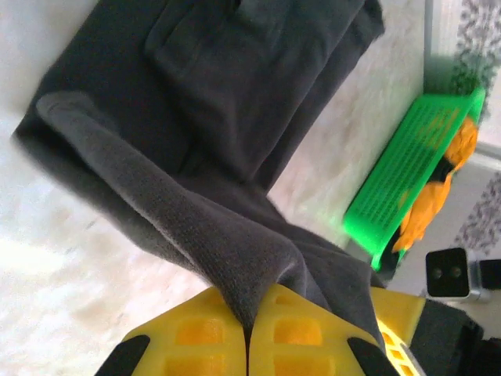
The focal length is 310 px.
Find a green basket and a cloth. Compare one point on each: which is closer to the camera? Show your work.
Green basket: at (425, 133), depth ≈ 54.9 cm
Cloth: at (173, 111), depth ≈ 21.7 cm
Comparison: 21.7 < 54.9
Closer to the camera: cloth
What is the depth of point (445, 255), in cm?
26.5
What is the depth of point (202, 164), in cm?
24.6
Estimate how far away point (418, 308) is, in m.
0.201
